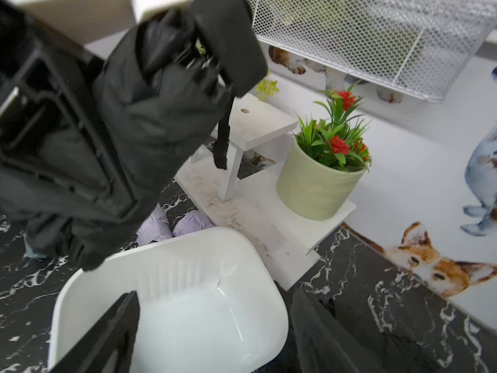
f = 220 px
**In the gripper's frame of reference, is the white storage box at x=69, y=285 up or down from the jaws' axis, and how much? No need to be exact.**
down by 13 centimetres

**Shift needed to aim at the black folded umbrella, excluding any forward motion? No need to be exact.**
left by 4 centimetres, up by 6 centimetres

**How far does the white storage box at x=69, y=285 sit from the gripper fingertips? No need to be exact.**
24 centimetres

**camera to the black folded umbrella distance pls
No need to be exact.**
11 centimetres

